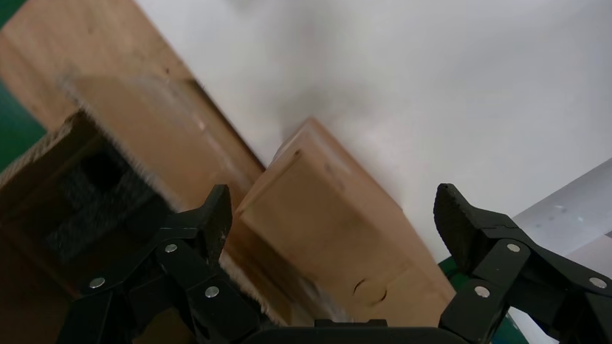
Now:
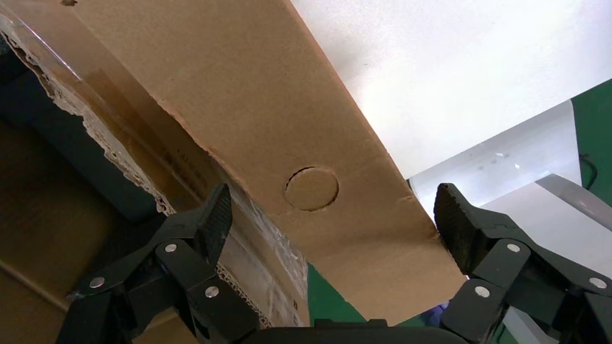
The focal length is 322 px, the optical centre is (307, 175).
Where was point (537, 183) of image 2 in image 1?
[607, 236]
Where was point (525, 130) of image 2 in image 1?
[578, 183]
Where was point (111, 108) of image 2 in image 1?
[230, 243]
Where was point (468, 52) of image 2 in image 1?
[480, 151]
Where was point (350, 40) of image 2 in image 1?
[381, 155]
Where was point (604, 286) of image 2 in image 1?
on the gripper
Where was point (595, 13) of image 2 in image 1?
[583, 110]
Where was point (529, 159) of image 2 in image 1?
[592, 212]
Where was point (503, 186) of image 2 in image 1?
[569, 241]
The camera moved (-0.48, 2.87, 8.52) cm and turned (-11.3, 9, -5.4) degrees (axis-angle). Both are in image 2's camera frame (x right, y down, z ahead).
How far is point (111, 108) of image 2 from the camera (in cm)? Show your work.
Match in image 1: (230, 243)
Lens distortion: small
With the camera's turn undone = (230, 243) rotated by (11.3, -9, 5.4) degrees = (173, 170)
Shift in x = 173 - 111 = 62 px
Pixels from centre = 173 - 307 = -134 px
Depth = (focal length * move right - pixels from centre * move ahead) / shift = (322 * (-0.48) - (-134) * 8.52) / 62 = (-154.56 - (-1141.68)) / 62 = 987.12 / 62 = 15.9 cm
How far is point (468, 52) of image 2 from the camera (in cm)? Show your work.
Match in image 1: (480, 151)
Lens distortion: small
With the camera's turn undone = (480, 151) rotated by (11.3, -9, 5.4) degrees = (428, 103)
Shift in y = 103 - 52 = 51 px
Pixels from centre = 103 - 175 = -72 px
Depth = (focal length * move down - pixels from centre * move ahead) / shift = (322 * 2.87 - (-72) * 8.52) / 51 = (924.14 - (-613.44)) / 51 = 1537.58 / 51 = 30.1 cm
